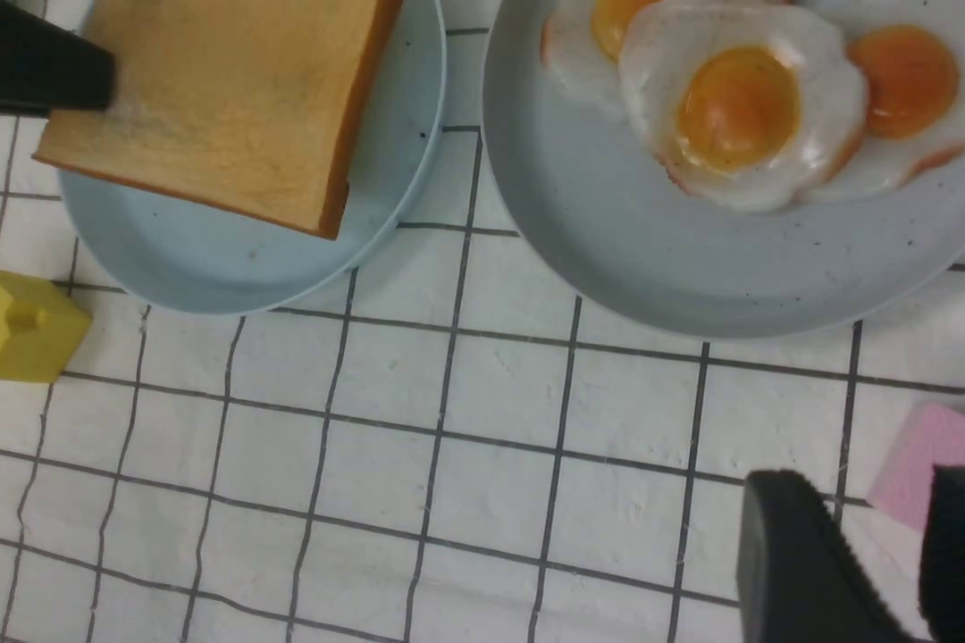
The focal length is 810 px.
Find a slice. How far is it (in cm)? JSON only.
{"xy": [226, 128], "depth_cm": 30.1}
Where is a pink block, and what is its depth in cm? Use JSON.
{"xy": [941, 438], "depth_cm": 22.8}
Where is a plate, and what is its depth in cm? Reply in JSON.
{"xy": [711, 273], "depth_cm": 28.5}
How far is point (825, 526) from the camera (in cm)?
9.0
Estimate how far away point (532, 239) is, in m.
0.290
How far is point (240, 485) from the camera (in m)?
0.333
